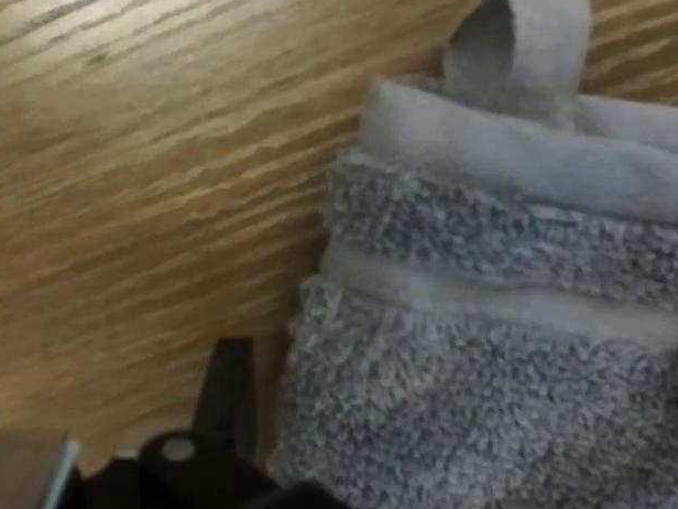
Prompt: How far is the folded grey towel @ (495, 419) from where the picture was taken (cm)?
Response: About 15.3 cm.

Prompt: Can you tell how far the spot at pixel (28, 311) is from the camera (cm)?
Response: The spot at pixel (28, 311) sits about 16.5 cm away.

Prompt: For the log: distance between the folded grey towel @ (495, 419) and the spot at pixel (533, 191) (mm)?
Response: ~44 mm

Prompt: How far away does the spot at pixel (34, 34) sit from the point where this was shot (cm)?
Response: The depth is 15.6 cm.

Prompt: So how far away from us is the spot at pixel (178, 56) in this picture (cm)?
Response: 15.7 cm from the camera.

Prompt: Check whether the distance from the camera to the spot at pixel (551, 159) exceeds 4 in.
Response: Yes

